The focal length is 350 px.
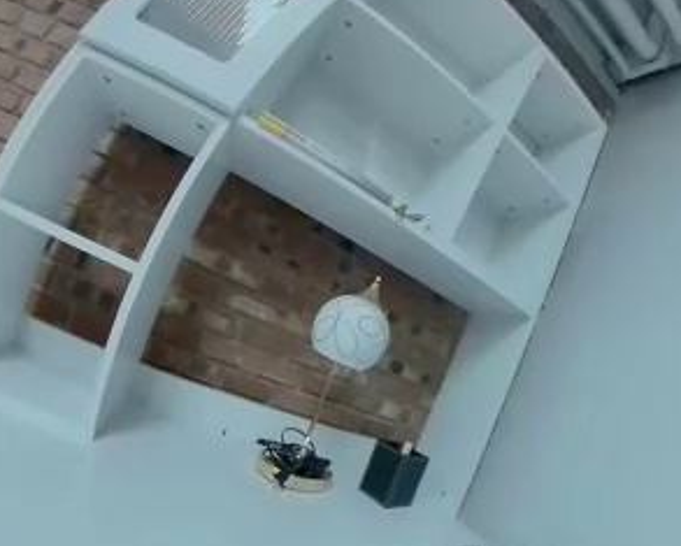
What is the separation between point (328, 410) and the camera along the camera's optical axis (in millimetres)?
872

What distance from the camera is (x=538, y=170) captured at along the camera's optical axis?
0.744 meters

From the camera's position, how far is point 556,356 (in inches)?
36.19

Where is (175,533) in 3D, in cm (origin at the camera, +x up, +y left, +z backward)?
(-26.8, 20.9, -33.9)

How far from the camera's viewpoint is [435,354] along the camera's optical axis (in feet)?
3.159

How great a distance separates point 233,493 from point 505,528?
0.783m

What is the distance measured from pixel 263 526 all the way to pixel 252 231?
0.618 metres

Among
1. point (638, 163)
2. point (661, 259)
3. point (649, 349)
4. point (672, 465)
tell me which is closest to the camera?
point (672, 465)

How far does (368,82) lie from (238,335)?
0.633 metres

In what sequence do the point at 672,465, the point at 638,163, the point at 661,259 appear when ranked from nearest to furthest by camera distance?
the point at 672,465 → the point at 661,259 → the point at 638,163

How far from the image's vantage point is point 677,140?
0.895m

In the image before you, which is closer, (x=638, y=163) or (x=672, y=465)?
(x=672, y=465)

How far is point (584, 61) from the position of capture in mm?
1257

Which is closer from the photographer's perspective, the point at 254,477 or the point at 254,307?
the point at 254,477

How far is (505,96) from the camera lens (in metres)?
0.769

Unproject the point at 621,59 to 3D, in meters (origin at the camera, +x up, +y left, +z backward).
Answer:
(0.965, -1.006, -1.092)

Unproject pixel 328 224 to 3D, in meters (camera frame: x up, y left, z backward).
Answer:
(0.108, 0.027, -0.832)

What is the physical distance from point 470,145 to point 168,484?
833 mm

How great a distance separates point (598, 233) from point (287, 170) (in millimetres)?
1027

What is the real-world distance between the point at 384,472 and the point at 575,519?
1.715 feet

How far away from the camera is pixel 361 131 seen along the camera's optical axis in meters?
0.881

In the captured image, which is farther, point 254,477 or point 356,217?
point 356,217

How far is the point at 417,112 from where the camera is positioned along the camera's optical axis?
822 mm
